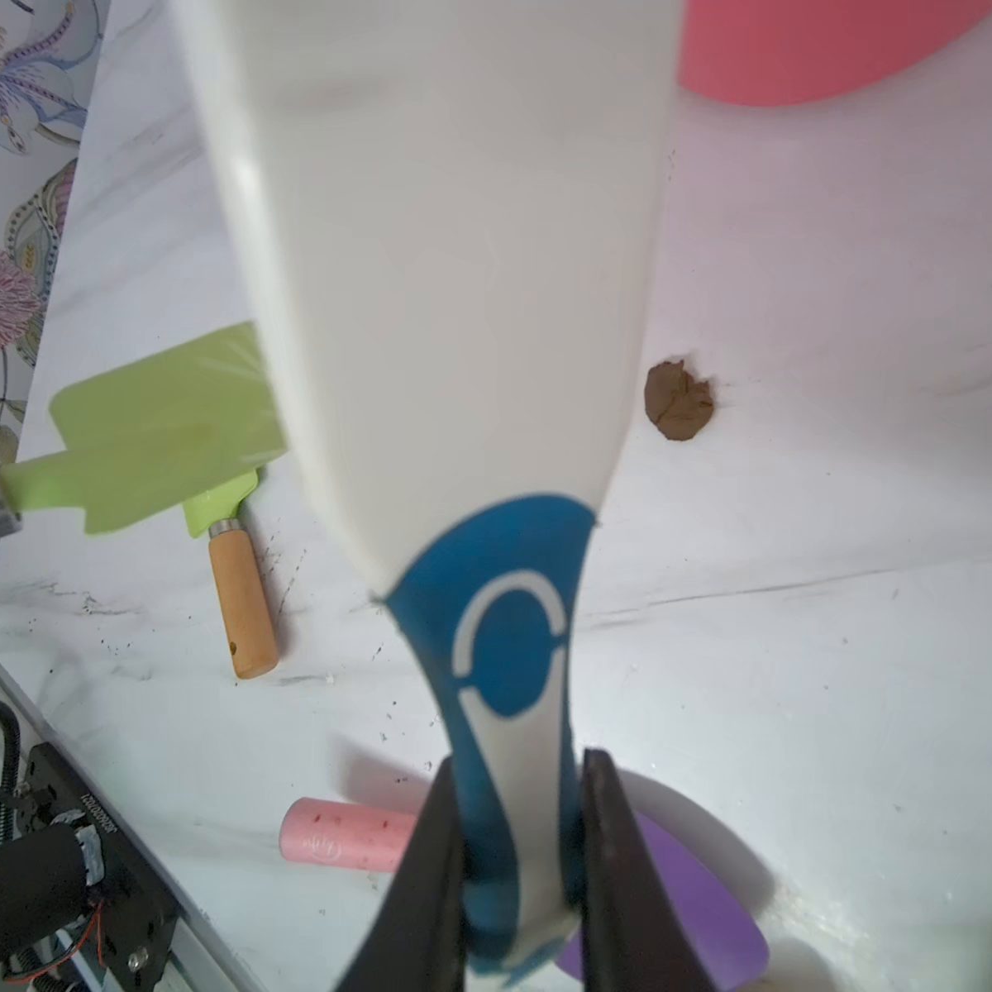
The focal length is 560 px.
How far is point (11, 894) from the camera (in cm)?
34.6
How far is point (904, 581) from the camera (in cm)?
18.6
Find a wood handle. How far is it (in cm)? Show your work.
Pixel: (248, 622)
Opposite edges: (228, 530), (259, 674)
Size in the image = √((259 − 228)² + (674 − 530)²) = 147 px
True size ≈ 8.1 cm
Depth = focal length × true size ÷ size in the image = 560 × 8.1 ÷ 147 = 30.9 cm
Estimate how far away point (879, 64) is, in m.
0.19
